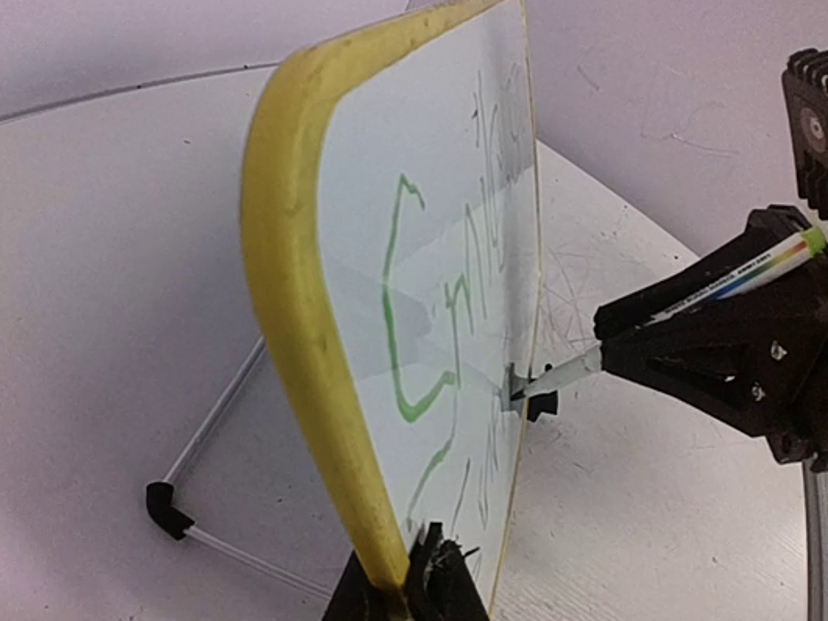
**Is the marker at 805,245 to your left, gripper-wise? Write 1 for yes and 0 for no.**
0

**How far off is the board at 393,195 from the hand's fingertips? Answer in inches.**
2.7

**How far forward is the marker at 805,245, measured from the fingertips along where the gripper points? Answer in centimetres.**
8.1

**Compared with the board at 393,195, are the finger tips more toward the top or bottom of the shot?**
bottom

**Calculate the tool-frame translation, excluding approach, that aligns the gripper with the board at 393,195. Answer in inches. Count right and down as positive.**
-0.1, -2.6

